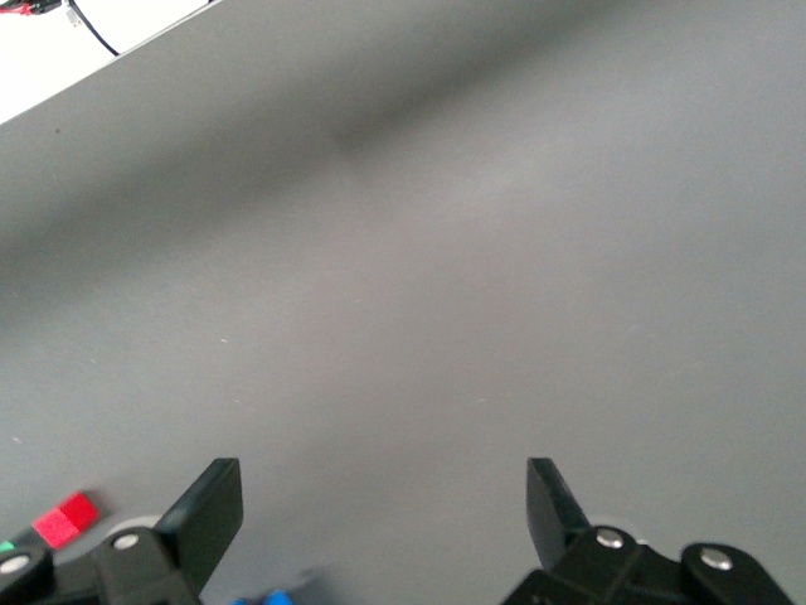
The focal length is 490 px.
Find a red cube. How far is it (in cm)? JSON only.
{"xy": [63, 519], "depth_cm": 52.7}
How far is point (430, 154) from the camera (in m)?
0.522
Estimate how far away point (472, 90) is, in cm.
51.5
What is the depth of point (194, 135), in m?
0.513
